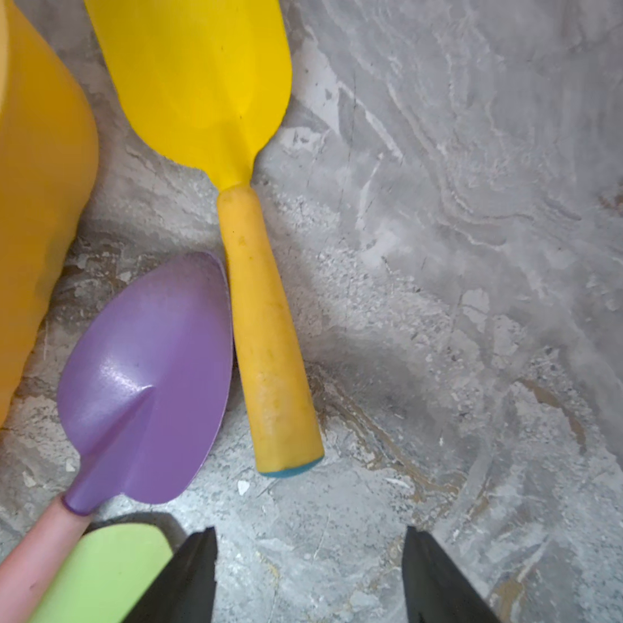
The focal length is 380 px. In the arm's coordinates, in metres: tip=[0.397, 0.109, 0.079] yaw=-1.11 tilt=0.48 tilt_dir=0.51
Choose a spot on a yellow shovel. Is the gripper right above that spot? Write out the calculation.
Yellow shovel: at (196, 58)
Spot straight below the gripper: (319, 463)
Error right in the picture ≈ -0.050 m
Error up in the picture ≈ 0.155 m
Picture right, in the arm's axes = (cos(yaw), sin(yaw)) = (cos(-1.11), sin(-1.11)) = (0.445, -0.896)
Picture up, in the arm's axes = (-sin(yaw), cos(yaw)) = (0.896, 0.445)
Move = error right × picture right + error up × picture up = -0.050 × (0.445, -0.896) + 0.155 × (0.896, 0.445) = (0.117, 0.114) m
Target = tip + move = (0.397, 0.109) + (0.117, 0.114) = (0.514, 0.223) m
Distance to move = √(0.117² + 0.114²) = 0.163 m
Lined up (within 0.02 m)? 0.163 ≥ 0.02, so no
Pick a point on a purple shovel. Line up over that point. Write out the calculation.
Purple shovel: at (144, 383)
Spot straight below the gripper: (319, 463)
Error right in the picture ≈ -0.073 m
Error up in the picture ≈ 0.032 m
Picture right, in the arm's axes = (cos(yaw), sin(yaw)) = (cos(-1.11), sin(-1.11)) = (0.445, -0.896)
Picture up, in the arm's axes = (-sin(yaw), cos(yaw)) = (0.896, 0.445)
Move = error right × picture right + error up × picture up = -0.073 × (0.445, -0.896) + 0.032 × (0.896, 0.445) = (-0.004, 0.080) m
Target = tip + move = (0.397, 0.109) + (-0.004, 0.080) = (0.393, 0.189) m
Distance to move = √((-0.004)² + 0.080²) = 0.080 m
Lined up before moving (within 0.02 m)? 0.080 ≥ 0.02, so no
